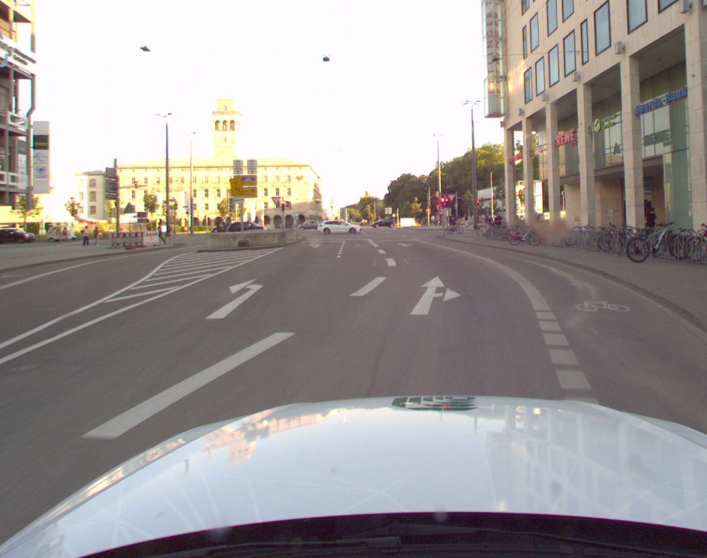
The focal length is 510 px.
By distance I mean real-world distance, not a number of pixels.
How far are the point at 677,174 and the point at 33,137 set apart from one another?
137ft

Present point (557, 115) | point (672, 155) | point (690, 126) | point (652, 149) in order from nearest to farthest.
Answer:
point (690, 126), point (672, 155), point (652, 149), point (557, 115)

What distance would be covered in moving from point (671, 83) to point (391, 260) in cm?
1905

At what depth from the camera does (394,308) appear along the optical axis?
7889 millimetres

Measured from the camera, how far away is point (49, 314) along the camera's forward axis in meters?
8.77

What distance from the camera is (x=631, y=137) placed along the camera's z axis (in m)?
22.4

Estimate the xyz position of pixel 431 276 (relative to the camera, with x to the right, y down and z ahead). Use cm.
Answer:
(194, -8, 1215)

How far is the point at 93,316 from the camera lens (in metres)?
8.24

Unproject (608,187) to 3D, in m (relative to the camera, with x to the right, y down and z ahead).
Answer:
(20.37, -7.06, 37.44)

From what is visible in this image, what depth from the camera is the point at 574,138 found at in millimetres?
28776

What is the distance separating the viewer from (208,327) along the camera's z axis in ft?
23.2

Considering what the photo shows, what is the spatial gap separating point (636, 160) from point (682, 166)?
336cm

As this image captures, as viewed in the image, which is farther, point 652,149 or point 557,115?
point 557,115

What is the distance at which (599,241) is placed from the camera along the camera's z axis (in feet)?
57.7

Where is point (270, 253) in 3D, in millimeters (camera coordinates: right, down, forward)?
(-3262, -1139, 22114)

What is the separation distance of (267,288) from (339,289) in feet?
4.97

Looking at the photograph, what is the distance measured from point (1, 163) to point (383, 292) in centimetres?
3866

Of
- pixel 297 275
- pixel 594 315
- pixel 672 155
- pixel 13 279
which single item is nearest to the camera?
pixel 594 315

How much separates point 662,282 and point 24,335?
33.2ft

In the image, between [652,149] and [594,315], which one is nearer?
[594,315]

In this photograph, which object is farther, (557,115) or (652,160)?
(557,115)

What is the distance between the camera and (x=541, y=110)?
3451cm

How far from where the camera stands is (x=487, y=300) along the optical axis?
8.36 metres
